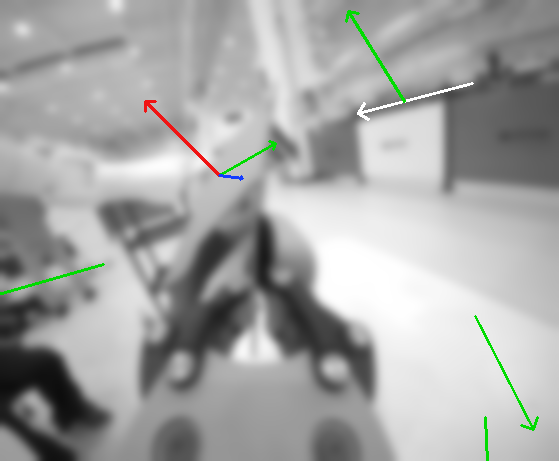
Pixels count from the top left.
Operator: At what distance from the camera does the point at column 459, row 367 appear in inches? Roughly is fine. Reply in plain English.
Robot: 11 inches.
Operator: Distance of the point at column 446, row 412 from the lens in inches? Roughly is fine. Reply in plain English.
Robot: Depth: 9 inches.
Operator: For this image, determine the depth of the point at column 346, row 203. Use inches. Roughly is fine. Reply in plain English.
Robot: Roughly 112 inches.
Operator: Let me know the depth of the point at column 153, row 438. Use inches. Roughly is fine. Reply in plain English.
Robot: Maybe 2 inches.
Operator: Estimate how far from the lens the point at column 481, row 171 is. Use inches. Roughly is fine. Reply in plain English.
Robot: Depth: 78 inches.
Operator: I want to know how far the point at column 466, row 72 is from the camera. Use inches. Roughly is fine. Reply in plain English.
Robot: 125 inches.
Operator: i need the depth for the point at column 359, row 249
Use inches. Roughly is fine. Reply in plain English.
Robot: Its depth is about 24 inches.
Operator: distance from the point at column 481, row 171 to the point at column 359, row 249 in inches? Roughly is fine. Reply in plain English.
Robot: Close to 100 inches.
